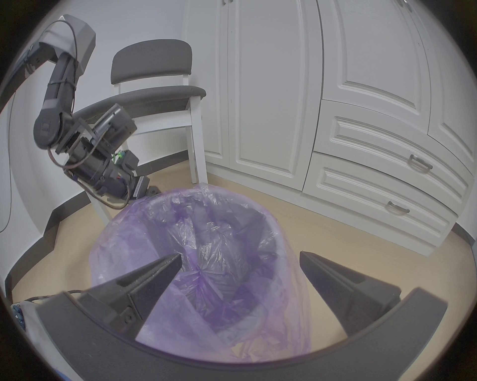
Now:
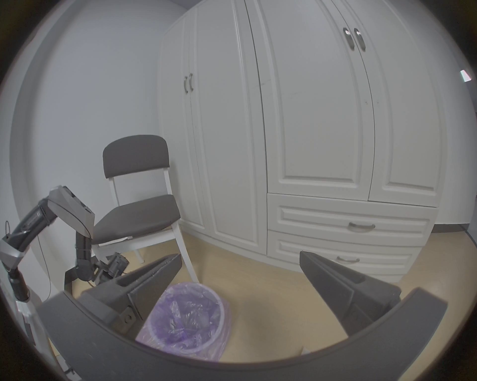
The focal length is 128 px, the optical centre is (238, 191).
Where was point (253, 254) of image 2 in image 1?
[283, 190]
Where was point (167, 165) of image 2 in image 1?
[188, 72]
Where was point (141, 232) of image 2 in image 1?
[142, 101]
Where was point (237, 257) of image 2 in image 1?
[260, 194]
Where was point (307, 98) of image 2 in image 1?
out of view
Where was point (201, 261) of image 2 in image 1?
hidden
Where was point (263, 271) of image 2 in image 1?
[294, 213]
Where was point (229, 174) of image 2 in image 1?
[271, 78]
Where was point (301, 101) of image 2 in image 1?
out of view
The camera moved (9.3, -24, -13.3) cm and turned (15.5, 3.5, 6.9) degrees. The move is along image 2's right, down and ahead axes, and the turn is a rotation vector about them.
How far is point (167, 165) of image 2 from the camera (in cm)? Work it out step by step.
In image 1: (188, 72)
Lens distortion: too large to triangulate
Depth ≈ 68.3 cm
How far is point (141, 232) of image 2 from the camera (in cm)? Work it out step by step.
In image 1: (142, 101)
Lens distortion: too large to triangulate
Depth ≈ 35.2 cm
